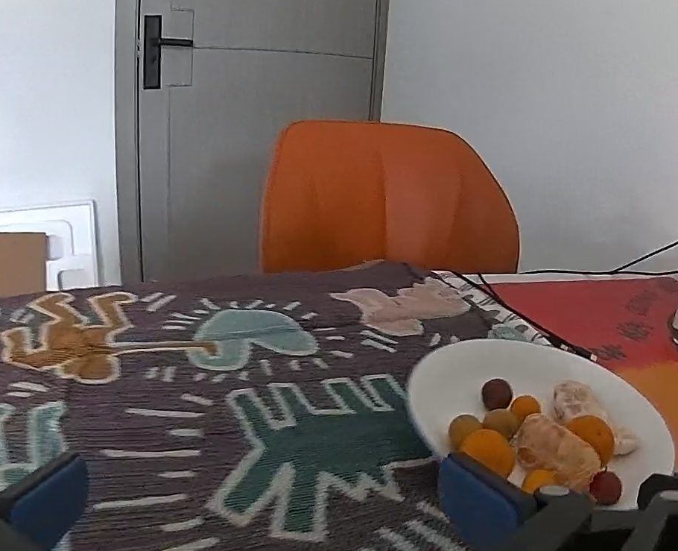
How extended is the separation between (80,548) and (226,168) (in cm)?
162.1

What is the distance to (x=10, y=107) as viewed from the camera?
1421mm

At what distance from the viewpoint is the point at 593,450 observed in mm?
323

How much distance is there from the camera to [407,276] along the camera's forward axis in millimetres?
678

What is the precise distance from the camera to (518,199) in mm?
1325

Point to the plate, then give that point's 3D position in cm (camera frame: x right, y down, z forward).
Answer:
(638,417), at (24.0, 10.5, 38.3)

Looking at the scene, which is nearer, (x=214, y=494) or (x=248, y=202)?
(x=214, y=494)

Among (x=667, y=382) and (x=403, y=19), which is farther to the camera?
(x=403, y=19)

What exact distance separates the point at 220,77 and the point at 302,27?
1.065 feet

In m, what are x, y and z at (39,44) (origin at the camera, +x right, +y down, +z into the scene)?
(-0.870, -0.725, 1.394)

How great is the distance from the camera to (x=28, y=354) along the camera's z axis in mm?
421

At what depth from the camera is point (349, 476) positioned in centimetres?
33.7

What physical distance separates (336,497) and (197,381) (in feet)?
0.519

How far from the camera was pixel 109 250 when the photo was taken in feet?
5.578

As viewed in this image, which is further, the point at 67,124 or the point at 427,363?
the point at 67,124

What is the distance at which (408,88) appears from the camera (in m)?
1.725

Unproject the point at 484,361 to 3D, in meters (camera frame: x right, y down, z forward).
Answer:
(0.121, 0.068, 0.444)

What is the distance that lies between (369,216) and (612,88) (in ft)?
1.960
